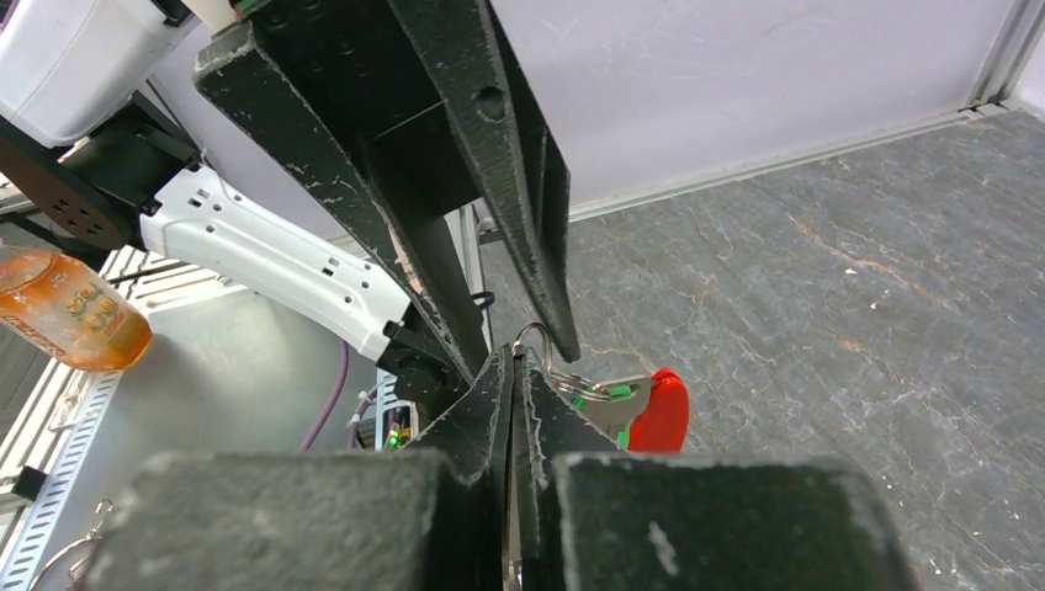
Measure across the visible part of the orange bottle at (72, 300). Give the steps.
True span ≈ 10.2 cm
Edges: (41, 348), (93, 271)
Span in the image = √((93 - 41)² + (348 - 271)²) = 93 px
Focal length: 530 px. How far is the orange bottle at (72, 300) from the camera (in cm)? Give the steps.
Distance = focal length · true span / span in the image = 530 · 10.2 / 93 = 58.1 cm
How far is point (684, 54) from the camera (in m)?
0.63
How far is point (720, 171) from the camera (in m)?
0.75
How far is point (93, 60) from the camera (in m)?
0.27
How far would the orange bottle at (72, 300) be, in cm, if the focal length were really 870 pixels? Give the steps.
Distance = focal length · true span / span in the image = 870 · 10.2 / 93 = 95.4 cm
